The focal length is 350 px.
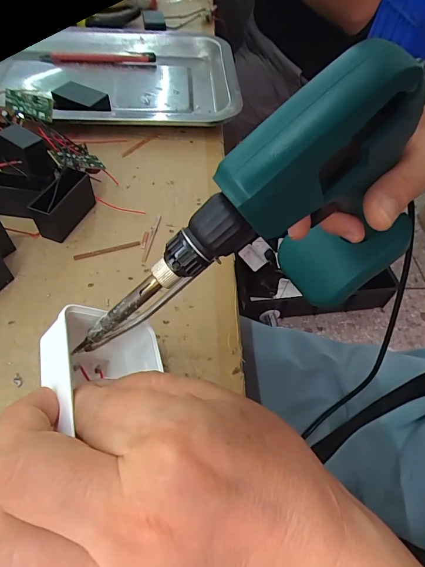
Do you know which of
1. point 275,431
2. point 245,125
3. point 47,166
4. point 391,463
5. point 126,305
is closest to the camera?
point 275,431

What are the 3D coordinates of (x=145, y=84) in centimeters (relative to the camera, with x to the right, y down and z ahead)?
(-7.6, -22.6, 40.0)

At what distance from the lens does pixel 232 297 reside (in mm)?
235

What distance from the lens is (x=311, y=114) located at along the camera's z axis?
12.4 centimetres

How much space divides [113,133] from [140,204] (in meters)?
0.100

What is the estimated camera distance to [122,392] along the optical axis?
0.403ft

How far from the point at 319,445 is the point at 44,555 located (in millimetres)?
319

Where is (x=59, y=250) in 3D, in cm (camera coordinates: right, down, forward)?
(-11.0, -2.3, 25.3)

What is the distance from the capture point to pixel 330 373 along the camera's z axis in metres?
0.384

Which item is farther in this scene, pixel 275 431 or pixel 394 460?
pixel 394 460

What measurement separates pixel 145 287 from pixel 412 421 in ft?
0.990

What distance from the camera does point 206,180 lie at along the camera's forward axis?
0.312 m

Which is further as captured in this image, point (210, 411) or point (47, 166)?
point (47, 166)

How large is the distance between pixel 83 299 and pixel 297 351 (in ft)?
0.841

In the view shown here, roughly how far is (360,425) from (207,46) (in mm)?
478

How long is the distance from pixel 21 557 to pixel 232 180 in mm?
130

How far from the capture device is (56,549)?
97 mm

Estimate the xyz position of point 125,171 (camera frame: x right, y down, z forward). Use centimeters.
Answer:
(-7.6, -9.8, 30.8)

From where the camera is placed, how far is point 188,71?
0.435 metres

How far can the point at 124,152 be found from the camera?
1.068ft

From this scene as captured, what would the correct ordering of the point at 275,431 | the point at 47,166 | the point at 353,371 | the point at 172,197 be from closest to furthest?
the point at 275,431 → the point at 47,166 → the point at 172,197 → the point at 353,371

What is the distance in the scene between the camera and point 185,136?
1.134 feet

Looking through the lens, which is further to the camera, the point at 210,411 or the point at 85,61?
the point at 85,61
